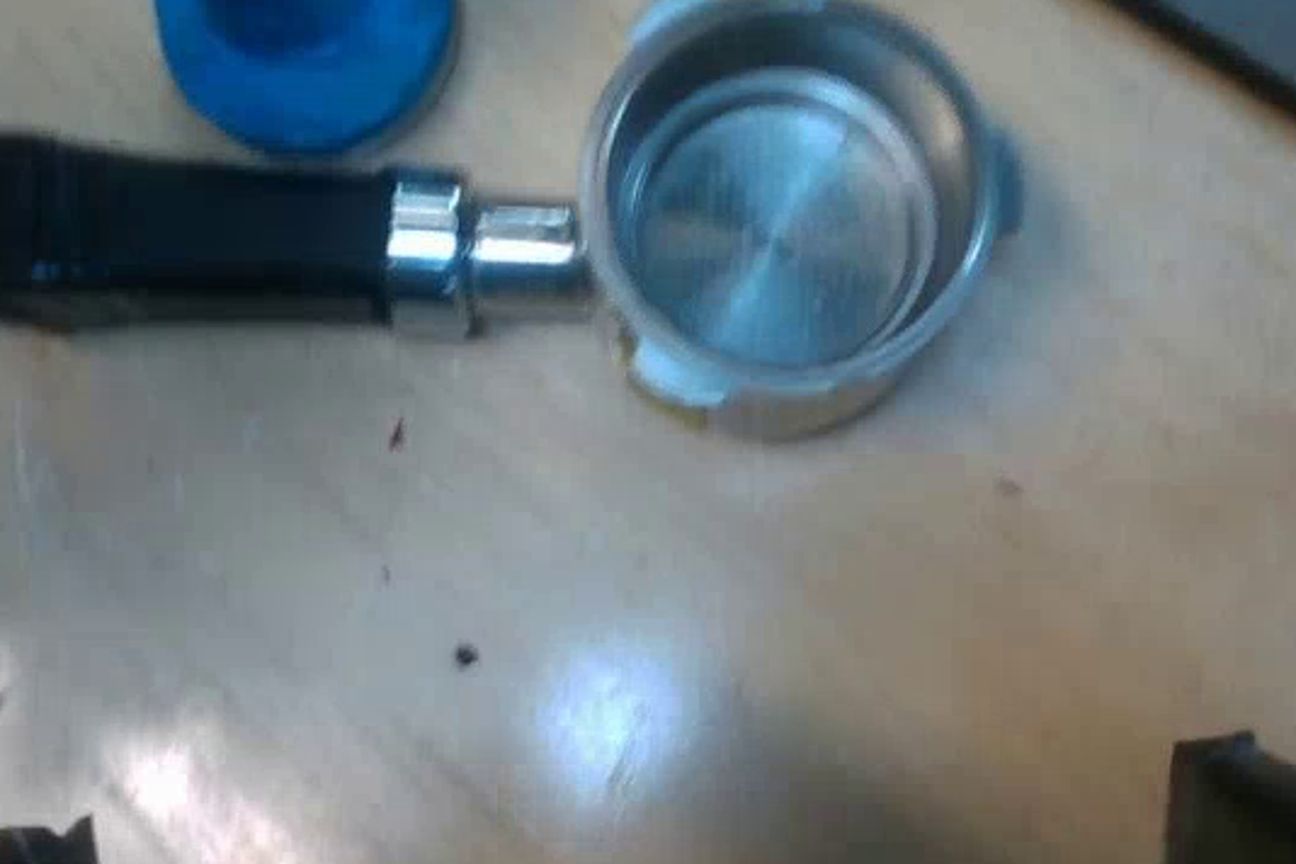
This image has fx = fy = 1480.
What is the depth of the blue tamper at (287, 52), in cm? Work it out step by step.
Actual size ≈ 4.7 cm
Edges: (166, 52), (450, 52)
Size in the image = 450 - 166 = 284 px
Depth = focal length * actual size / size in the image = 1480 * 4.7 / 284 = 24.5 cm
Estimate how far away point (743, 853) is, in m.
0.244
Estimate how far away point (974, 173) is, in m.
0.214
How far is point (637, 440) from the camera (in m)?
0.251
